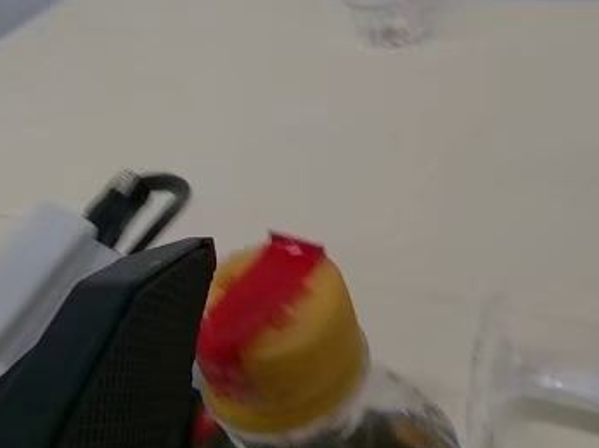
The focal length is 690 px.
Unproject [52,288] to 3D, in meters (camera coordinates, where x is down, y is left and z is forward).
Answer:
(0.013, 0.049, 0.144)

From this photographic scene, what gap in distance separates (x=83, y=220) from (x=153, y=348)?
0.264 feet

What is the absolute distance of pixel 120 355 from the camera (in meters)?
0.072

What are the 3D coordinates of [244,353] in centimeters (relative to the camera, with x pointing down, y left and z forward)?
(2.0, 0.8, 10.9)

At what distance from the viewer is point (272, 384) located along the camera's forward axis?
11.1 cm

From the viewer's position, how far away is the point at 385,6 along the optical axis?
58.9 centimetres

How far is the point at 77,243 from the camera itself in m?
0.149

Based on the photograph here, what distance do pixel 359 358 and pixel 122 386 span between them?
61 millimetres

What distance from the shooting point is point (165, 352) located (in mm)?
84

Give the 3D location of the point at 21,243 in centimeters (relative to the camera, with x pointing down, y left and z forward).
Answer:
(0.4, 5.6, 14.6)

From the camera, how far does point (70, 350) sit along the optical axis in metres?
0.069

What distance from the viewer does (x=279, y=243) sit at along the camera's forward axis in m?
0.125

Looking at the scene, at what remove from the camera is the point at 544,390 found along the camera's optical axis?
30.9 centimetres

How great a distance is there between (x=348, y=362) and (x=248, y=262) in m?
0.025

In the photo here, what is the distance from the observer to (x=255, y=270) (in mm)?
120
